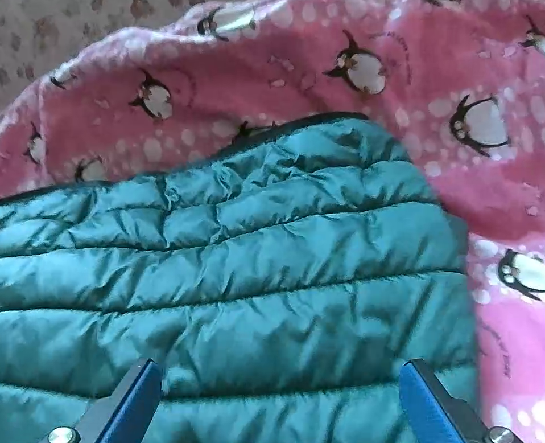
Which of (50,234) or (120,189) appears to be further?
(120,189)

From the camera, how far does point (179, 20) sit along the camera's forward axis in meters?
0.276

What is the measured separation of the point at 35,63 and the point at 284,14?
336 mm

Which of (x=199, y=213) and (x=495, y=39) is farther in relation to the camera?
(x=495, y=39)

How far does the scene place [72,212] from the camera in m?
0.227

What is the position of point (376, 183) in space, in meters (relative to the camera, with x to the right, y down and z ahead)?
(0.058, -0.022, 0.190)

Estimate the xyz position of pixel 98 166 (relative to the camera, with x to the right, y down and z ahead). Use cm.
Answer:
(-18.3, -6.3, 33.8)

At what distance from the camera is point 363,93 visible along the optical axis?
264 mm

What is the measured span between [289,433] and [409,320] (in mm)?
63

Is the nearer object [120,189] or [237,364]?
[237,364]

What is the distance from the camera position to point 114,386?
125mm

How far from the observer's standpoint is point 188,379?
125mm

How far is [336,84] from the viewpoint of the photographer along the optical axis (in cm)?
26.8

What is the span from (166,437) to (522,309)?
0.225 m

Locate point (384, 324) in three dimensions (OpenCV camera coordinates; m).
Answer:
(0.044, 0.039, 0.127)

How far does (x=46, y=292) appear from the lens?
159 millimetres

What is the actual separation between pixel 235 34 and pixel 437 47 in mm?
163

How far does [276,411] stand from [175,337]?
5.3 cm

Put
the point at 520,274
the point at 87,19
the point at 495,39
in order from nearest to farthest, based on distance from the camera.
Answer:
1. the point at 520,274
2. the point at 495,39
3. the point at 87,19

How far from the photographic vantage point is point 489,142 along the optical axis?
0.798 ft

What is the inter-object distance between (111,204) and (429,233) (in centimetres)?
20.2

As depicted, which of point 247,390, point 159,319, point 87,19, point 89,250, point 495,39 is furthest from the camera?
point 87,19

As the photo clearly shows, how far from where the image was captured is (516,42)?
0.739 feet
